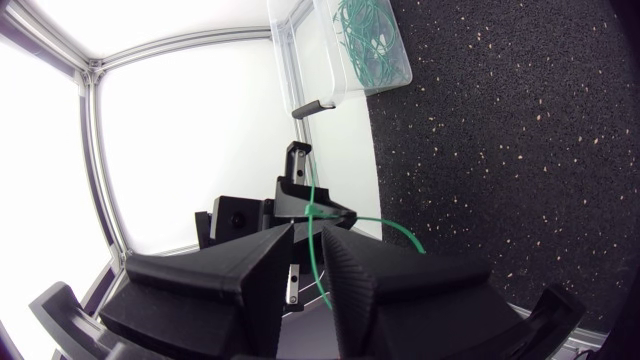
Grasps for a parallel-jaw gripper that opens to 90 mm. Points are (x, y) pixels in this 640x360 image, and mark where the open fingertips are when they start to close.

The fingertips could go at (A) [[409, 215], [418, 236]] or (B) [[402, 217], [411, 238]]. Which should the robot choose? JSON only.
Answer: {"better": "B", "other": "finger_hits_object"}

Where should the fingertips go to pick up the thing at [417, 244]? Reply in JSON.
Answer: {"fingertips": [[396, 220], [425, 243]]}

